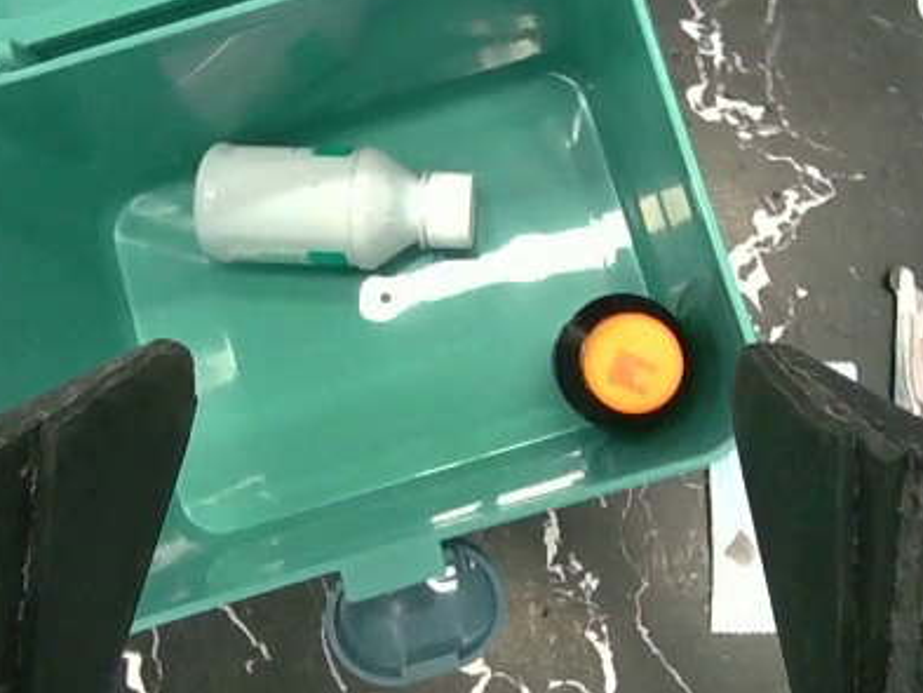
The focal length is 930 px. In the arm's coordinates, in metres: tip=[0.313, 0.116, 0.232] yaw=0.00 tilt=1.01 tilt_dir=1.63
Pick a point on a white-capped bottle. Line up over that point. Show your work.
White-capped bottle: at (351, 207)
Where the gripper would land: (523, 365)
Gap right in the picture ≈ -0.060 m
Gap up in the picture ≈ 0.056 m
Picture right, in the arm's axes = (cos(yaw), sin(yaw)) = (cos(0.00), sin(0.00)) = (1.000, 0.000)
Picture up, in the arm's axes = (-sin(yaw), cos(yaw)) = (0.000, 1.000)
Move = gap right × picture right + gap up × picture up = -0.060 × (1.000, 0.000) + 0.056 × (0.000, 1.000) = (-0.060, 0.056) m
Target = tip + move = (0.313, 0.116) + (-0.060, 0.056) = (0.253, 0.172) m
Length of the move = √((-0.060)² + 0.056²) = 0.082 m
Lined up to begin with (within 0.02 m)? 0.082 ≥ 0.02, so no
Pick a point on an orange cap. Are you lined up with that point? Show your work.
Orange cap: at (632, 351)
Where the gripper would land: (523, 365)
Gap right in the picture ≈ 0.036 m
Gap up in the picture ≈ 0.003 m
Picture right, in the arm's axes = (cos(yaw), sin(yaw)) = (cos(0.00), sin(0.00)) = (1.000, 0.000)
Picture up, in the arm's axes = (-sin(yaw), cos(yaw)) = (0.000, 1.000)
Move = gap right × picture right + gap up × picture up = 0.036 × (1.000, 0.000) + 0.003 × (0.000, 1.000) = (0.036, 0.003) m
Target = tip + move = (0.313, 0.116) + (0.036, 0.003) = (0.349, 0.119) m
Length of the move = √(0.036² + 0.003²) = 0.036 m
Lined up (within 0.02 m)? 0.036 ≥ 0.02, so no
